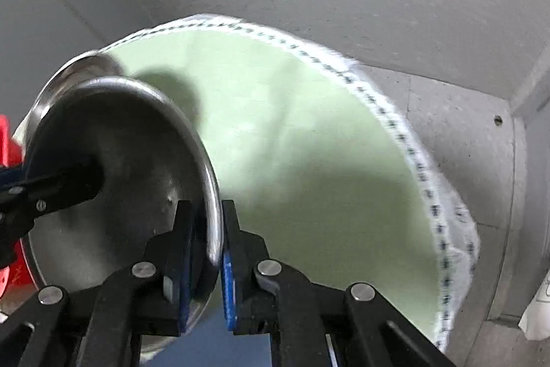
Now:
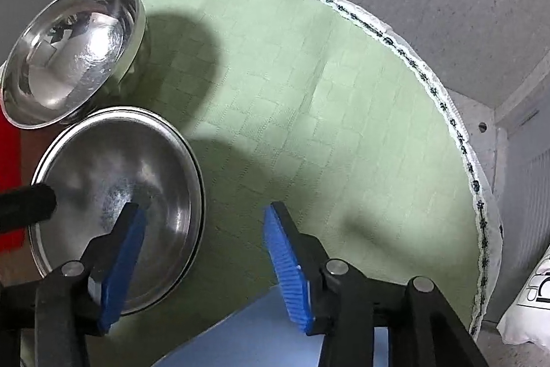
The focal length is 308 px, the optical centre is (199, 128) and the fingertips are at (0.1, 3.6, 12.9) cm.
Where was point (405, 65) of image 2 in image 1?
[362, 103]
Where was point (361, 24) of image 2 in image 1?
[322, 68]
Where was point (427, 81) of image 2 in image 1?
[385, 115]
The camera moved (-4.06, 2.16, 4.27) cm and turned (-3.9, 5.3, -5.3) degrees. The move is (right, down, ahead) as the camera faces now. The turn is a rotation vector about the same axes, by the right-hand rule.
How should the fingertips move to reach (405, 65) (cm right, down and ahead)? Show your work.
Same point in image 1: (362, 103)
Lens distortion: too large to triangulate
Depth ≈ 18.8 cm
Right of the camera ≈ 15.3 cm
Down from the camera ≈ -4.7 cm
Offset = (right, down, depth) − fingertips = (15.3, -4.7, 18.8) − (0.1, 3.6, 12.9) = (15.2, -8.3, 5.9) cm
Between the fingers? no
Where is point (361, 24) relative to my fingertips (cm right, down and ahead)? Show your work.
Same point in image 1: (322, 68)
Lens distortion: too large to triangulate
Depth ≈ 21.2 cm
Right of the camera ≈ 12.9 cm
Down from the camera ≈ -8.3 cm
Offset = (right, down, depth) − fingertips = (12.9, -8.3, 21.2) − (0.1, 3.6, 12.9) = (12.8, -11.9, 8.3) cm
Between the fingers? no
